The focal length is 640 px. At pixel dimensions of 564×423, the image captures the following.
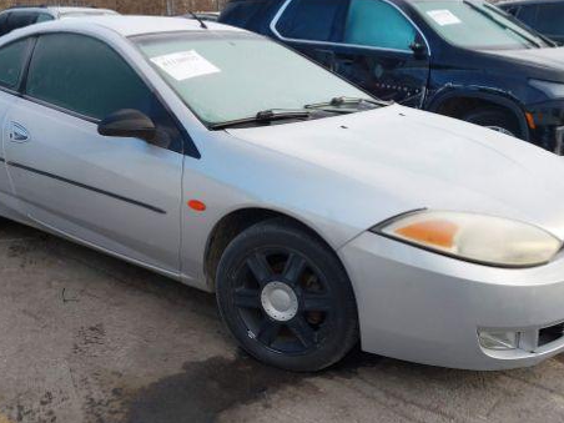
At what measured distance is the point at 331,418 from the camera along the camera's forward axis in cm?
247

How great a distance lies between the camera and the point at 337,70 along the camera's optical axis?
19.8 ft

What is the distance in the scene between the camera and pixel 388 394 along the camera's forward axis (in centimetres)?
264

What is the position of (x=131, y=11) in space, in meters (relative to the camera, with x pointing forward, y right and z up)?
(19.41, -4.55, 6.03)

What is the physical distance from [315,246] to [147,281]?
1.48m

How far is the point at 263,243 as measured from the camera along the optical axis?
2695 millimetres

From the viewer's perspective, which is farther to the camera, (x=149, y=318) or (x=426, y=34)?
(x=426, y=34)

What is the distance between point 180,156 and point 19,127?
48.1 inches

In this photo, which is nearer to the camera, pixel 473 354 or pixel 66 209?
pixel 473 354

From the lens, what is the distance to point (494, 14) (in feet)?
21.0

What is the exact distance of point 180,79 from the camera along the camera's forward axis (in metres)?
3.15

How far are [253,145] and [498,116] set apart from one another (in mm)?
3139

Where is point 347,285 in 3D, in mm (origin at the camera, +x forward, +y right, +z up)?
(2523, 254, -288)

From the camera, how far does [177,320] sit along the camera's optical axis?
326 cm

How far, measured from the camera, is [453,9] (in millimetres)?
6055

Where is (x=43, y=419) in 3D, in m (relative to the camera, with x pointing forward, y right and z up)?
(2.40, -0.91, -0.80)

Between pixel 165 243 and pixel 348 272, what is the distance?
3.29 feet

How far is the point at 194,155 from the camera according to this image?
2888 millimetres

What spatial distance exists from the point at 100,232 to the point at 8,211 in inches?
36.3

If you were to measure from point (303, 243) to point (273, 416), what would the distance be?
680 millimetres

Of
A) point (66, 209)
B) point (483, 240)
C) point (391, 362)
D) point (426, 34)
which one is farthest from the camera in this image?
point (426, 34)

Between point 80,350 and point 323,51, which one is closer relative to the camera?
point 80,350

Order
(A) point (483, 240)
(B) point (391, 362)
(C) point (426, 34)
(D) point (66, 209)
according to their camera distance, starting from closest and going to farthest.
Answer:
(A) point (483, 240), (B) point (391, 362), (D) point (66, 209), (C) point (426, 34)
